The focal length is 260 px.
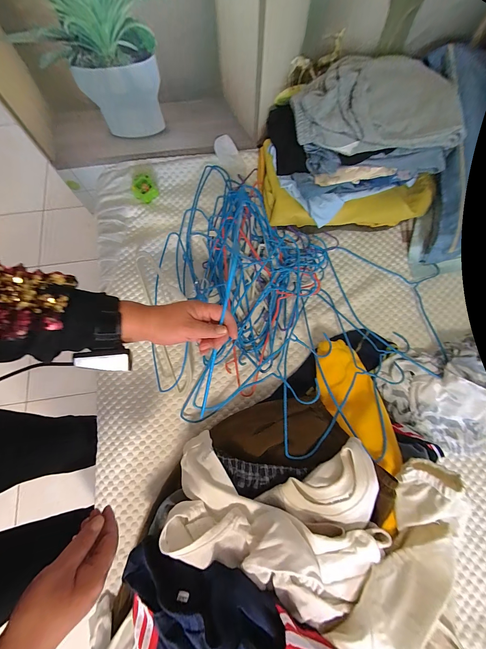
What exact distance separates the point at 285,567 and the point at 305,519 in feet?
0.273

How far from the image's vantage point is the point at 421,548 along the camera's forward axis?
0.441 metres

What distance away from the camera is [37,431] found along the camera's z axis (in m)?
0.532

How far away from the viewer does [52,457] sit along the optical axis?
58.6 cm

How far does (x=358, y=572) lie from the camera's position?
0.409 meters

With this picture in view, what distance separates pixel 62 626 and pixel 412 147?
898 mm

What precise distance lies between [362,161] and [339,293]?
30.6 centimetres

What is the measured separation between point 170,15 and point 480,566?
1284mm

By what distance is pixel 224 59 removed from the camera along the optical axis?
61.1cm

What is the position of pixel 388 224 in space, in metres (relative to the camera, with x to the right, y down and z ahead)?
(0.401, -0.277, 0.712)

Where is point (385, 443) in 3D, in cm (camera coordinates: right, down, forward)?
(28.0, 23.4, 50.7)

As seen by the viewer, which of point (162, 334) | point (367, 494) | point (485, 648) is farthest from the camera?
point (485, 648)

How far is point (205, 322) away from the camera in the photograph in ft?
1.240

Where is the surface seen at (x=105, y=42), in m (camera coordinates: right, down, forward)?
(-0.271, -0.554, 0.507)

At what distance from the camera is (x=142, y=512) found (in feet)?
1.842

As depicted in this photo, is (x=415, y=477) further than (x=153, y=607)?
Yes

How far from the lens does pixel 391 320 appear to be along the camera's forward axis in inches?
26.91

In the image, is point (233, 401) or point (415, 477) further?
point (233, 401)

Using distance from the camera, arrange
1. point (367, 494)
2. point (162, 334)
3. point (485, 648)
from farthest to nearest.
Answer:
point (485, 648) > point (367, 494) > point (162, 334)

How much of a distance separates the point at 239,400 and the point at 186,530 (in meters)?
0.267

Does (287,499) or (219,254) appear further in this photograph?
(219,254)

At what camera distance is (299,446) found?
47.8cm

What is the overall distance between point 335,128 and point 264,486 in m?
0.697
